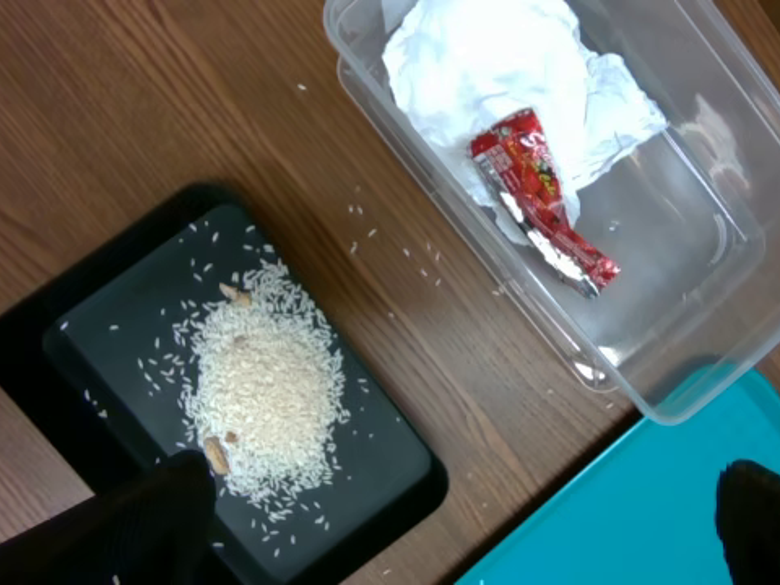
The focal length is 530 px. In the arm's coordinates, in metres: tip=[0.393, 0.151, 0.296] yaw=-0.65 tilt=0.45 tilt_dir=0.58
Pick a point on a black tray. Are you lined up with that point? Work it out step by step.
Black tray: at (44, 340)
Spot straight below the gripper: (404, 327)
Error right in the image ≈ -0.247 m
Error up in the image ≈ -0.008 m
Image right, in the arm's axes = (cos(yaw), sin(yaw)) = (cos(-0.65), sin(-0.65)) = (0.796, -0.605)
Image up, in the arm's axes = (-sin(yaw), cos(yaw)) = (0.605, 0.796)
Move = error right × image right + error up × image up = -0.247 × (0.796, -0.605) + (-0.008) × (0.605, 0.796) = (-0.201, 0.143) m
Target = tip + move = (0.393, 0.151) + (-0.201, 0.143) = (0.192, 0.294) m
Distance to move = √((-0.201)² + 0.143²) = 0.247 m
Lined up (within 0.02 m)? 0.247 ≥ 0.02, so no
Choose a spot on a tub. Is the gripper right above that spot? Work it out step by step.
Tub: at (759, 212)
Spot straight below the gripper: (404, 327)
Error right in the image ≈ 0.265 m
Error up in the image ≈ 0.088 m
Image right, in the arm's axes = (cos(yaw), sin(yaw)) = (cos(-0.65), sin(-0.65)) = (0.796, -0.605)
Image up, in the arm's axes = (-sin(yaw), cos(yaw)) = (0.605, 0.796)
Move = error right × image right + error up × image up = 0.265 × (0.796, -0.605) + 0.088 × (0.605, 0.796) = (0.264, -0.090) m
Target = tip + move = (0.393, 0.151) + (0.264, -0.090) = (0.657, 0.061) m
Distance to move = √(0.264² + (-0.090)²) = 0.279 m
Lined up (within 0.02 m)? 0.279 ≥ 0.02, so no
